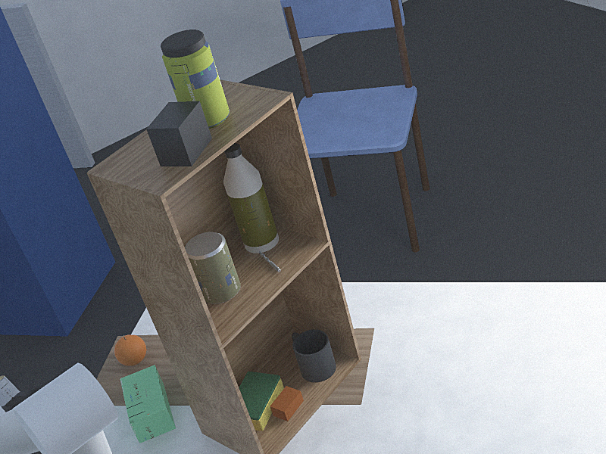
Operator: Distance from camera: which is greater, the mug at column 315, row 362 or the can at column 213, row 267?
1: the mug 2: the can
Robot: 1
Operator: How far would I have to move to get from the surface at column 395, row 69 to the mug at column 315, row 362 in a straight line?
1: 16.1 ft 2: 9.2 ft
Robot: 2
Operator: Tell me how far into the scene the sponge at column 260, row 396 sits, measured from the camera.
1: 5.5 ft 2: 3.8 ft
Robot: 1
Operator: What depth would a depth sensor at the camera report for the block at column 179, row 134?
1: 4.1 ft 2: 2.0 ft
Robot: 1
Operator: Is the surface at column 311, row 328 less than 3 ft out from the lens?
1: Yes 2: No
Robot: 2
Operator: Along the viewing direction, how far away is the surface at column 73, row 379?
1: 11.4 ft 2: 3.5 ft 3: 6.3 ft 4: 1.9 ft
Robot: 2
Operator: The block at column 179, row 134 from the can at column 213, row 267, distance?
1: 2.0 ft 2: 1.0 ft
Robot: 2
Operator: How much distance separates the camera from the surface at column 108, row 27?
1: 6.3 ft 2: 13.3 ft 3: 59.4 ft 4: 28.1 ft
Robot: 2
